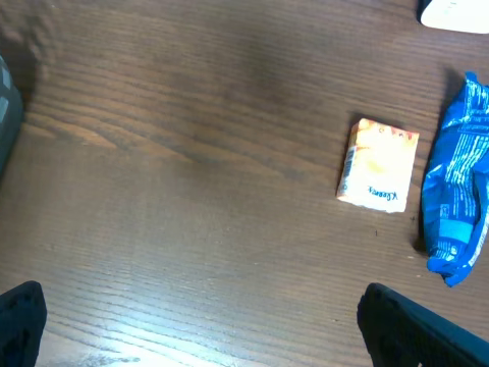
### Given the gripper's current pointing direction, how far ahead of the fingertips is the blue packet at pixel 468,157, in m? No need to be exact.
0.21

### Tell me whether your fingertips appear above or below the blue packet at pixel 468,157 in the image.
below

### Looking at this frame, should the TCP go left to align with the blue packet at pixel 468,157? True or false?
false

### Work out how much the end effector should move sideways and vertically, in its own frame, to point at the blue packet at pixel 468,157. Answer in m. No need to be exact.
right: 0.25; down: 0.04

